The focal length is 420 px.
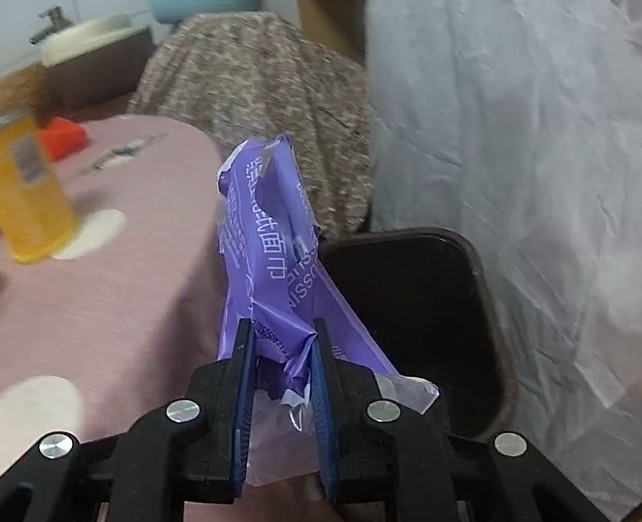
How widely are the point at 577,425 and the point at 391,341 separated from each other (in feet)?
1.058

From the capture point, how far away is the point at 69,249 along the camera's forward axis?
0.934ft

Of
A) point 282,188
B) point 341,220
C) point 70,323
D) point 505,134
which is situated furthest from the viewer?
point 341,220

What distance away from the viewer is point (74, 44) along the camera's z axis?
0.662 meters

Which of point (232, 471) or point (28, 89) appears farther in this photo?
point (28, 89)

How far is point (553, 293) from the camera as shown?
35.2 cm

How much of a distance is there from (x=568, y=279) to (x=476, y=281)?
0.356ft

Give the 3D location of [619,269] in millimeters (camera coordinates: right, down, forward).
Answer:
(236, 12, 268)

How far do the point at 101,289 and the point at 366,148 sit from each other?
0.847 m

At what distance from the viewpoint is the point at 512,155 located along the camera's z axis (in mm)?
389

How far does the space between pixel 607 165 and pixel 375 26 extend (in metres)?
0.487

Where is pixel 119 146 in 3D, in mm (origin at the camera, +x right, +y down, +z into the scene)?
(-252, -142, 466)

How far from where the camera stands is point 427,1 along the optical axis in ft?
1.589

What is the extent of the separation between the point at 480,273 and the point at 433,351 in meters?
0.194

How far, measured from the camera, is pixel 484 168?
1.486 feet

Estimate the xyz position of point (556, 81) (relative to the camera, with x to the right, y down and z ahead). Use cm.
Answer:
(21.6, -15.4, 30.7)

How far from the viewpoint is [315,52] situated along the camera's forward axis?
87.2 centimetres

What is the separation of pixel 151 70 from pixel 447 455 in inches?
35.71

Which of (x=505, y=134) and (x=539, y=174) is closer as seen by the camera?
(x=539, y=174)

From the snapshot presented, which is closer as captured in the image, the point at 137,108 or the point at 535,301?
the point at 535,301

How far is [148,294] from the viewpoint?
229 millimetres

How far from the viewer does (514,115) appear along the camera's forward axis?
37.2 centimetres

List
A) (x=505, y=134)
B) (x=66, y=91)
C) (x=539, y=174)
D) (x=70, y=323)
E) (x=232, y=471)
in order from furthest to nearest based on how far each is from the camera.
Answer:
(x=66, y=91) > (x=505, y=134) > (x=539, y=174) > (x=70, y=323) > (x=232, y=471)
